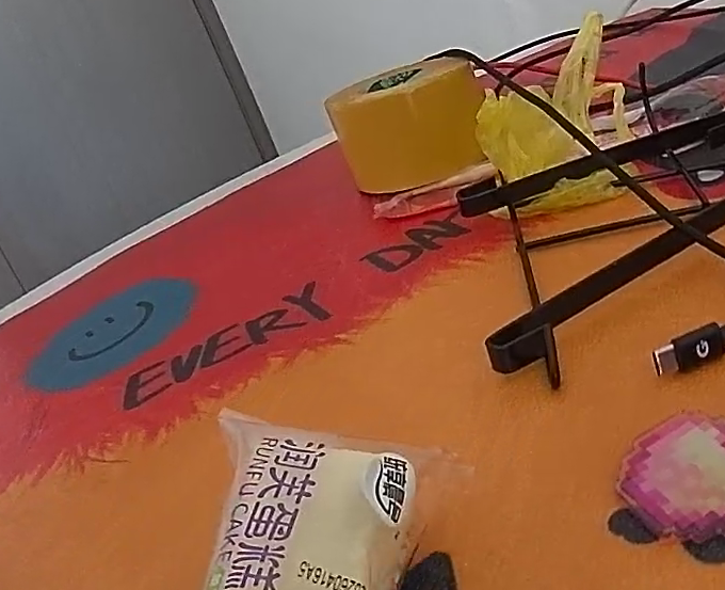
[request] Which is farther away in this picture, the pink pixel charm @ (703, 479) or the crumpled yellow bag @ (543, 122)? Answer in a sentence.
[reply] That's the crumpled yellow bag.
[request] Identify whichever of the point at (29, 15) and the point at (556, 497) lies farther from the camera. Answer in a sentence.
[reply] It's the point at (29, 15).
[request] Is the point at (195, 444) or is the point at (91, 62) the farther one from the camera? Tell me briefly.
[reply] the point at (91, 62)
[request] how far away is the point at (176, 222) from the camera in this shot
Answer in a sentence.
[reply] The point at (176, 222) sits about 19.1 inches away.
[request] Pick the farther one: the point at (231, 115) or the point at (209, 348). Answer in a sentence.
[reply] The point at (231, 115) is the farther one.
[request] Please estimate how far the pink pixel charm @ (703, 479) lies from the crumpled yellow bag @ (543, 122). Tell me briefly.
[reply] Roughly 7.4 inches in a straight line.
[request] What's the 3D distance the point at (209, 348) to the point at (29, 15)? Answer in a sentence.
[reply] I'd say 62.9 inches.
